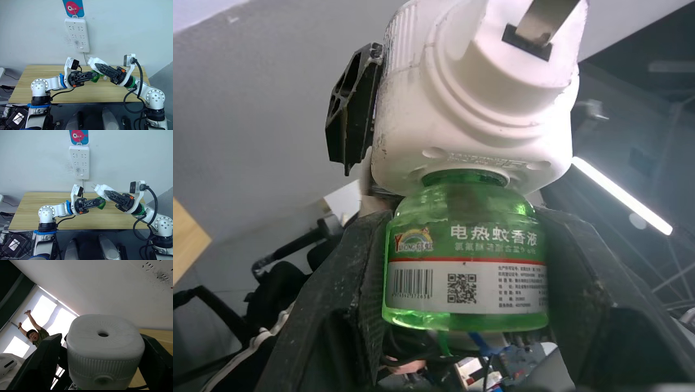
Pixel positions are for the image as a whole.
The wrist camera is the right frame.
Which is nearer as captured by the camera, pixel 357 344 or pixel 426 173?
pixel 357 344

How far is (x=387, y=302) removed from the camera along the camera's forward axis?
0.080m

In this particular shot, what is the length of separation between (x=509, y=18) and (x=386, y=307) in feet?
0.237

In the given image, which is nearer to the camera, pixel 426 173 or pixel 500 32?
pixel 500 32

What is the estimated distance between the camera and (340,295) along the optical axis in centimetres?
6.3

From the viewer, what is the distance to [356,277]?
0.066m

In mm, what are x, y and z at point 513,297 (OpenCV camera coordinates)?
(18, 24, 73)

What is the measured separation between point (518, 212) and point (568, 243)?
0.014m

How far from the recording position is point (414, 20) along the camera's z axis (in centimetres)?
9.2

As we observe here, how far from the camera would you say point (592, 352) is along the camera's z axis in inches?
2.51

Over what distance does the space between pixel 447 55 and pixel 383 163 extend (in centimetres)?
3.4

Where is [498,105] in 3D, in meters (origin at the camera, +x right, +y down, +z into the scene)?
(0.015, -0.020, 0.073)

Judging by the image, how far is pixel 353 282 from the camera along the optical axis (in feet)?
0.214

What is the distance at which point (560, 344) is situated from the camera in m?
0.075

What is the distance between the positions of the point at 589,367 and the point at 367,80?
0.099 metres

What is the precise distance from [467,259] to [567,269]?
0.075 ft

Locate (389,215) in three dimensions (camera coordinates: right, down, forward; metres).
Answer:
(-0.012, 0.006, 0.087)

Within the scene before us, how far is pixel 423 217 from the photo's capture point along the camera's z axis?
0.079m

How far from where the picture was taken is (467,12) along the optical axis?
0.071m
